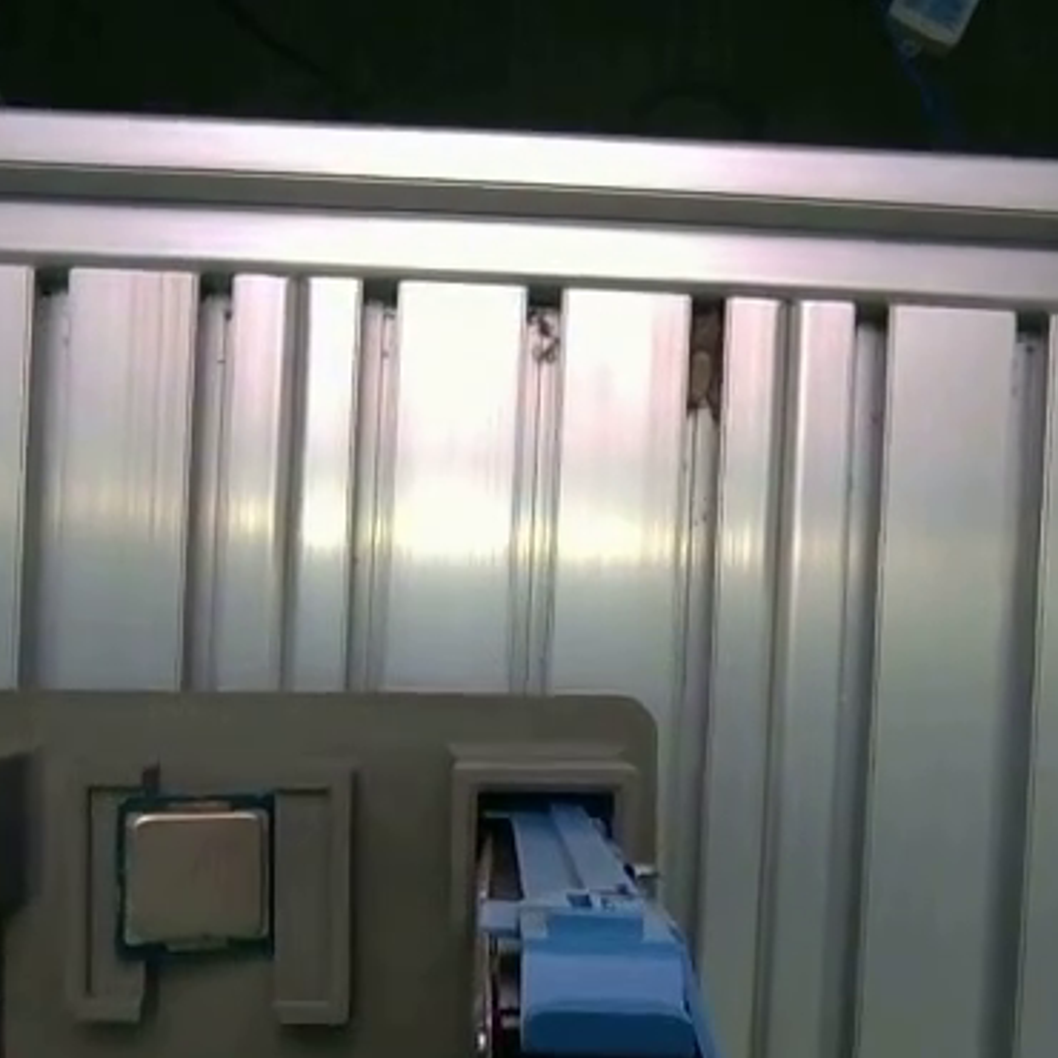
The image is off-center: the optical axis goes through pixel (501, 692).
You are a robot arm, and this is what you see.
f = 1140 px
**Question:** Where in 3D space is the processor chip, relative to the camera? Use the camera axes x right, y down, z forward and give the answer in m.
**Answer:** (-0.069, 0.041, 0.257)

